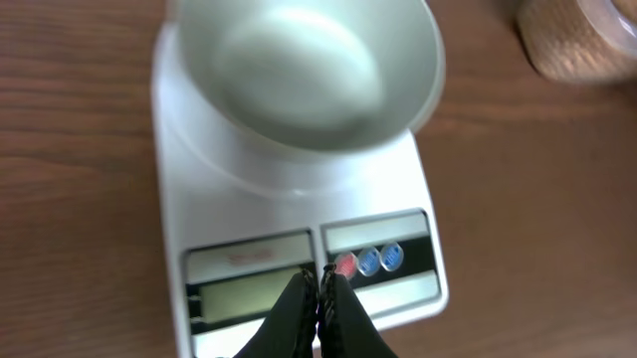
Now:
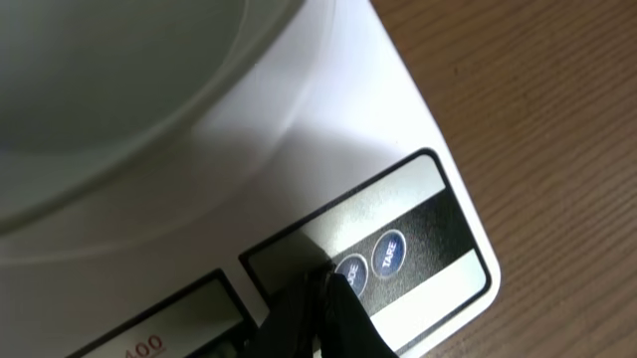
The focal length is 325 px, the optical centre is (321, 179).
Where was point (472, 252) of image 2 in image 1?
[432, 271]
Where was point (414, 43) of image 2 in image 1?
[427, 160]
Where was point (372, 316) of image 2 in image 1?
[373, 287]
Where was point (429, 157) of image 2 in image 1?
[423, 215]
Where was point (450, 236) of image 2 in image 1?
[424, 259]
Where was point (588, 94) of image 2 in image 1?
[518, 219]
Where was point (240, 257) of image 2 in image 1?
[320, 225]
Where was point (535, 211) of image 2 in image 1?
[476, 274]
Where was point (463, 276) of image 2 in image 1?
[426, 285]
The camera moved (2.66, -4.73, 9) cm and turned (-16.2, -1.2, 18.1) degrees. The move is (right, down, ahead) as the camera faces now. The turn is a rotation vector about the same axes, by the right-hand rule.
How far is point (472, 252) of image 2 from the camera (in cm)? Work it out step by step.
Match in image 1: (432, 271)
Lens distortion: small
With the camera's turn undone = (432, 271) rotated by (16.2, 1.2, -18.1) degrees = (445, 140)
Parallax in y = 140 - 252 = -112 px
Pixels from centre = 140 - 179 = -39 px
Depth = (focal length * move down - pixels from centre * move ahead) / parallax = (325 * (-4.73) - (-39) * 9) / (-112) = (-1537.25 - (-351)) / (-112) = -1186.25 / (-112) = 10.6 cm
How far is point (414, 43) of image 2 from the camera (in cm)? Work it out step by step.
Match in image 1: (427, 160)
Lens distortion: small
With the camera's turn undone = (427, 160) rotated by (16.2, 1.2, -18.1) degrees = (415, 28)
Parallax in y = 28 - 43 = -15 px
Pixels from centre = 28 - 179 = -151 px
Depth = (focal length * move down - pixels from centre * move ahead) / parallax = (325 * (-4.73) - (-151) * 9) / (-15) = (-1537.25 - (-1359)) / (-15) = -178.25 / (-15) = 11.9 cm
